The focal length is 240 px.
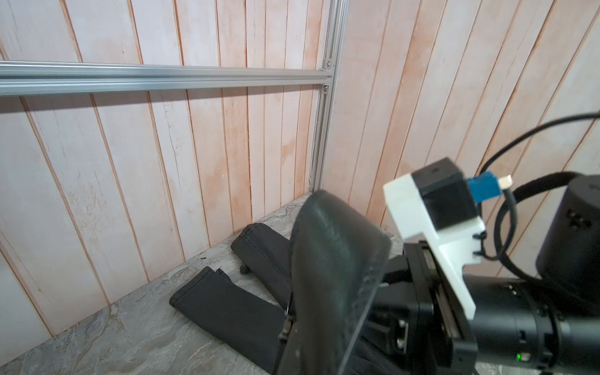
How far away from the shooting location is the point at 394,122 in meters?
0.653

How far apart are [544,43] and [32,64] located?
777 mm

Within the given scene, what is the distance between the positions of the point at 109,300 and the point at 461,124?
31.71 inches

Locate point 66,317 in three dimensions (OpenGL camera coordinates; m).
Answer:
(-0.380, -0.199, -0.409)

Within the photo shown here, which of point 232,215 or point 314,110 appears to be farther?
point 314,110

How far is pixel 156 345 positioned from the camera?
404 mm

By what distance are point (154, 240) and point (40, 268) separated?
152 mm

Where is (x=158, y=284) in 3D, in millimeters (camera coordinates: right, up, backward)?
(-284, -184, -499)

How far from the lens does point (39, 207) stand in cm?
34.4

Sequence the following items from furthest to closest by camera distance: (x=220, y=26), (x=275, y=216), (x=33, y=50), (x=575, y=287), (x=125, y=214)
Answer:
1. (x=275, y=216)
2. (x=220, y=26)
3. (x=125, y=214)
4. (x=33, y=50)
5. (x=575, y=287)

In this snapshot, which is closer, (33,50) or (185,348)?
(33,50)

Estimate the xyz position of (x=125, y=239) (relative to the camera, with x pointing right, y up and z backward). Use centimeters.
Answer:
(-30.8, -8.6, -44.4)

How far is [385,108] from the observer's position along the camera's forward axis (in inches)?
25.88

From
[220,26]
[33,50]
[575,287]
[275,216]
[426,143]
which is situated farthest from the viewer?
[275,216]

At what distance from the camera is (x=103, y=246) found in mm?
420

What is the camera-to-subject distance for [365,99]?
0.684 metres

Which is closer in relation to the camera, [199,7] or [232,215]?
[199,7]

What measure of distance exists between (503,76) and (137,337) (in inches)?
32.60

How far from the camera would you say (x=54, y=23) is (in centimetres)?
31.1

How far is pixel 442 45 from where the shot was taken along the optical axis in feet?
1.759

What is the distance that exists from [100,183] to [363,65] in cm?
63.0

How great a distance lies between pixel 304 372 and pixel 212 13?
1.722 ft

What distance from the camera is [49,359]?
37.8 cm
